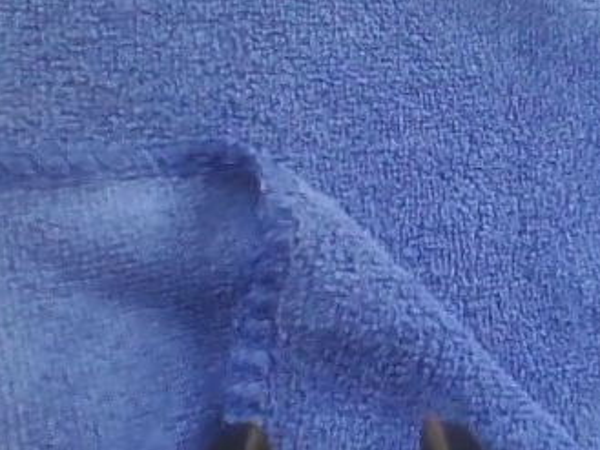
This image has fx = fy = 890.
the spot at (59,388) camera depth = 12.3 cm
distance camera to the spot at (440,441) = 10.9 cm
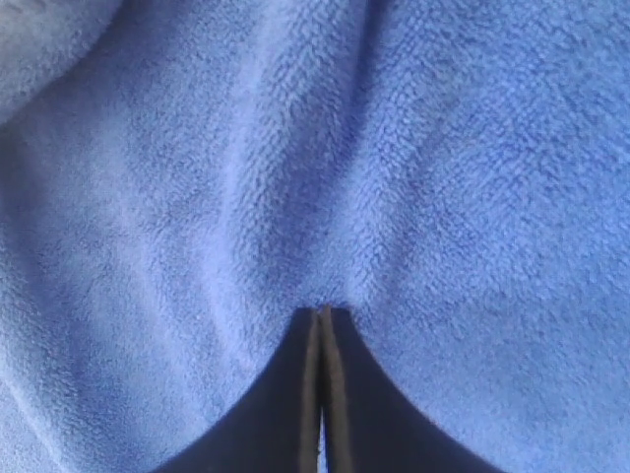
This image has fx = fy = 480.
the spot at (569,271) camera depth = 10.3 cm
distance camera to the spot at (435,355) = 11.4 cm
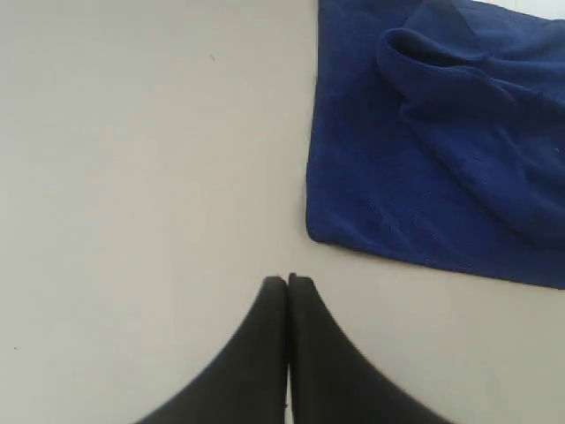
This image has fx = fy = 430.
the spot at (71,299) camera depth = 24.0 cm
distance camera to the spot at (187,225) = 27.4 cm
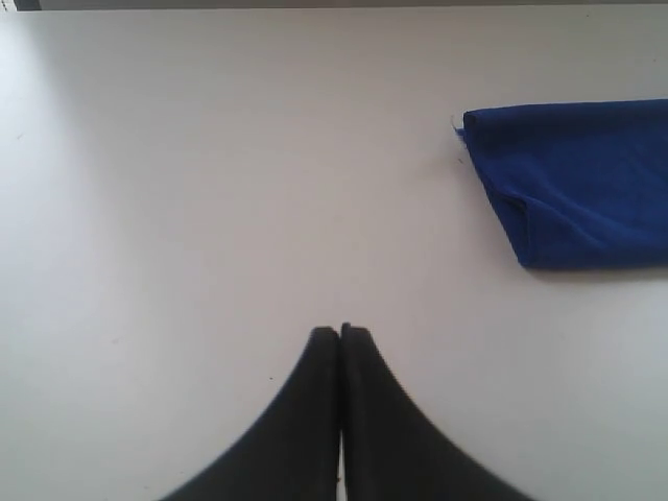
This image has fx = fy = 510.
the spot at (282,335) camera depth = 28.2 cm
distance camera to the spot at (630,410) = 24.8 cm
